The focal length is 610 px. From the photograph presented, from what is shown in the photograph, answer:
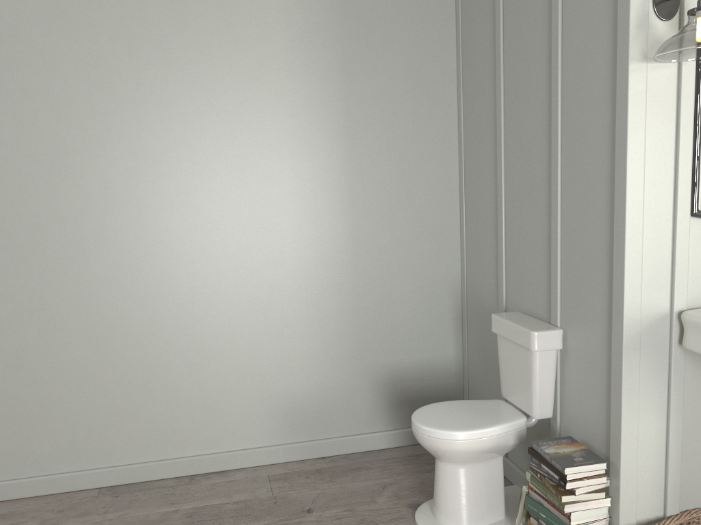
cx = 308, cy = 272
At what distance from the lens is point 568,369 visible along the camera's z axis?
2.17m

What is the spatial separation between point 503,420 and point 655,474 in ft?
1.66

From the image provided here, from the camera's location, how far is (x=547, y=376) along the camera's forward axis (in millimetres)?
2192

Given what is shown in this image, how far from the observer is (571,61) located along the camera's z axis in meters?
2.00

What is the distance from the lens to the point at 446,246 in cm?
296

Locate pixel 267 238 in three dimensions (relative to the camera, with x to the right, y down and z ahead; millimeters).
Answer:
(-189, -156, 2800)

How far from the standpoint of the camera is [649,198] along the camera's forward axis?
181 centimetres

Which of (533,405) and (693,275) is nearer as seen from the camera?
(693,275)

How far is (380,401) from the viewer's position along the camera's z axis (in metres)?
3.01

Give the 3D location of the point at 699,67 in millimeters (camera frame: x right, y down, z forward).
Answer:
(1134, -594, 1753)

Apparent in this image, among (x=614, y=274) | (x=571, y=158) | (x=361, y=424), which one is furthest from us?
(x=361, y=424)

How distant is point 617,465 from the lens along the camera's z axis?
1.93 m

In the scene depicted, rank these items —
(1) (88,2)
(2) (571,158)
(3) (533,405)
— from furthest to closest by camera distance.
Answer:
(1) (88,2) > (3) (533,405) > (2) (571,158)

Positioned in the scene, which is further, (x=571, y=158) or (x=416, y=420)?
(x=416, y=420)

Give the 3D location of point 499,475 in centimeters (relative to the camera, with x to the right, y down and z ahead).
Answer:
(73, 78, 232)

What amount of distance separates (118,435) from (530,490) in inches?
70.7

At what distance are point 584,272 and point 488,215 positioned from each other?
0.71 m

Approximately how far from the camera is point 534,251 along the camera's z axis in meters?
2.32

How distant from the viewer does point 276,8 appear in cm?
266

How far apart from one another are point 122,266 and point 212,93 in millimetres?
870

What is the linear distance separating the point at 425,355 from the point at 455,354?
0.16 meters

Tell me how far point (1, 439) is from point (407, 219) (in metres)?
2.12

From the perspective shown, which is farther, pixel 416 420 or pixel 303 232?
pixel 303 232
